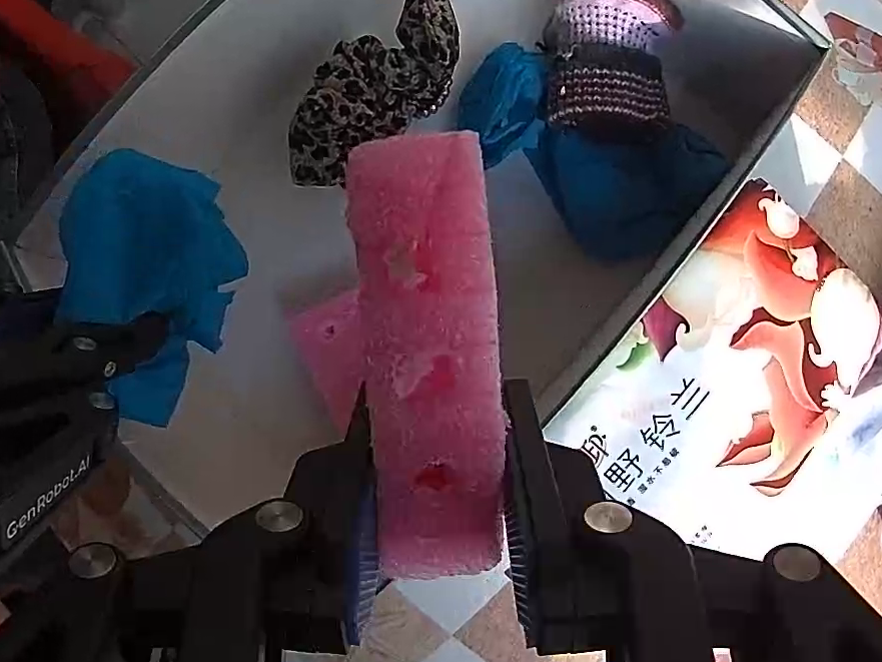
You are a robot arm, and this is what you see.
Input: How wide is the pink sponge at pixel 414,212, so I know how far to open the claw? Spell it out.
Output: two centimetres
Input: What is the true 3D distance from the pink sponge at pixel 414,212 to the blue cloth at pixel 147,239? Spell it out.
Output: eleven centimetres
